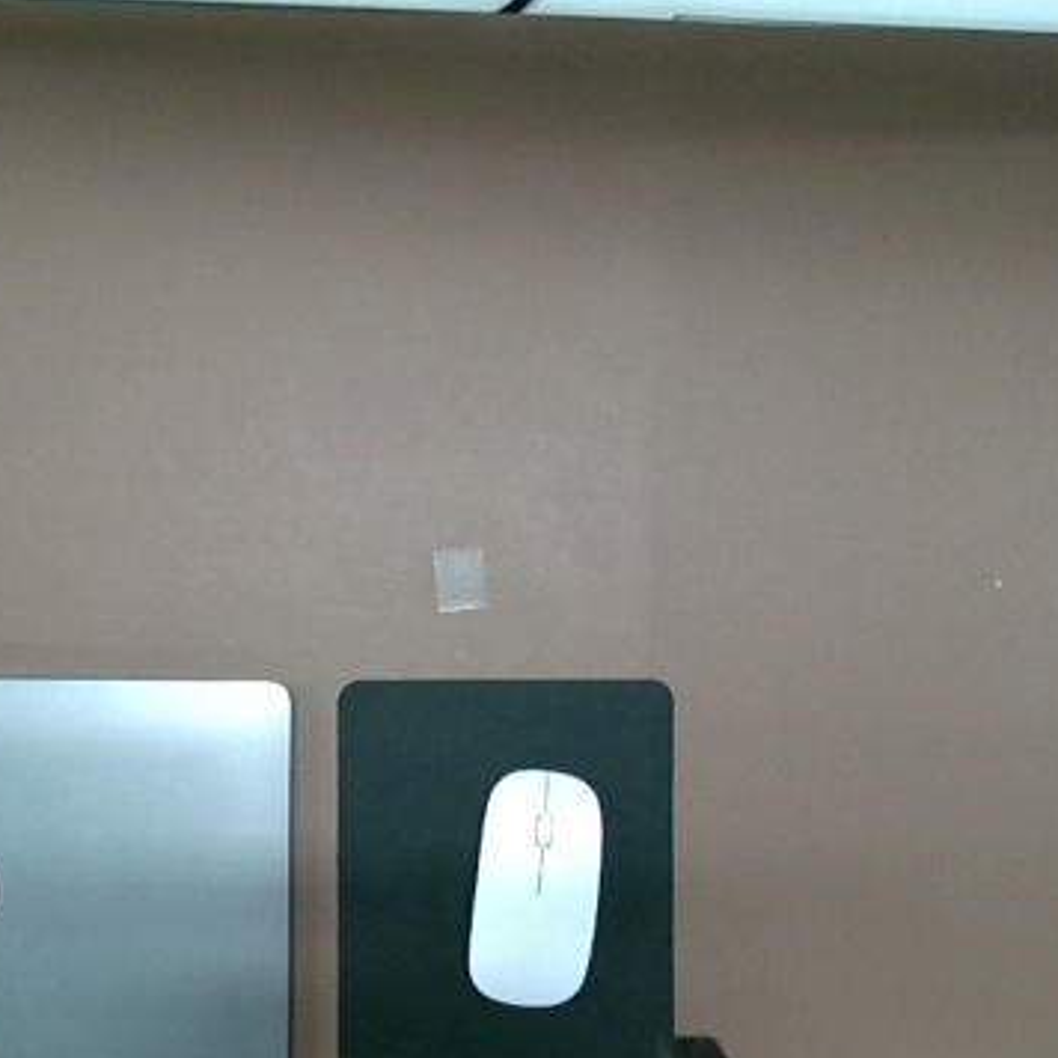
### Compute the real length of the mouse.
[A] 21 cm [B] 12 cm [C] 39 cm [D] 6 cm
[B]

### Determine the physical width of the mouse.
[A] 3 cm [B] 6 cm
[B]

